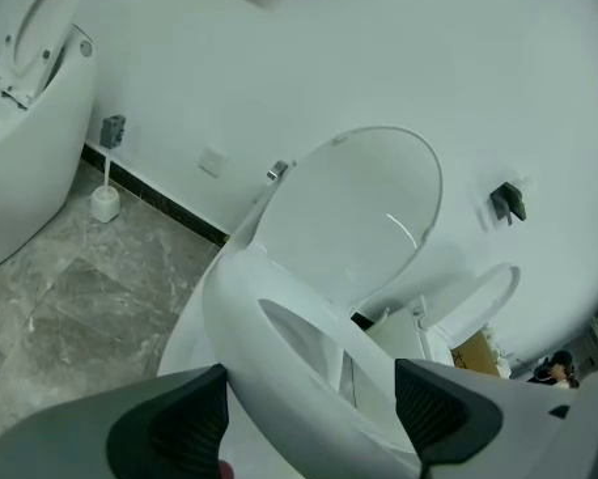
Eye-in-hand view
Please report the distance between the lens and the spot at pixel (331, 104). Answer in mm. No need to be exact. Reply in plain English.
In camera coordinates, the spot at pixel (331, 104) has a depth of 560 mm.
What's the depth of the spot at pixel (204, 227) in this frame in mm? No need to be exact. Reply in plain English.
The spot at pixel (204, 227) has a depth from the camera of 858 mm.
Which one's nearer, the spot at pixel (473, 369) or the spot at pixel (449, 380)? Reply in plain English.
The spot at pixel (473, 369) and the spot at pixel (449, 380) differ in depth, and the closer of them is the spot at pixel (449, 380).
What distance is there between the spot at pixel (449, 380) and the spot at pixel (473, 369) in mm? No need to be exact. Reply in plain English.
The direct distance between the spot at pixel (449, 380) and the spot at pixel (473, 369) works out to 1496 mm.
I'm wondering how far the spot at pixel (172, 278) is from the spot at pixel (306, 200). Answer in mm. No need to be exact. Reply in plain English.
The spot at pixel (306, 200) and the spot at pixel (172, 278) are 607 mm apart.
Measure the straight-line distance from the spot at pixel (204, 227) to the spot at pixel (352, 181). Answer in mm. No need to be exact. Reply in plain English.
Taking depth into account, the spot at pixel (204, 227) and the spot at pixel (352, 181) are 709 mm apart.
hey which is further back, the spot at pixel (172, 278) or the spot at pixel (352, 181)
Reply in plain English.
Between the spot at pixel (172, 278) and the spot at pixel (352, 181), the object deeper in the scene is the spot at pixel (172, 278).
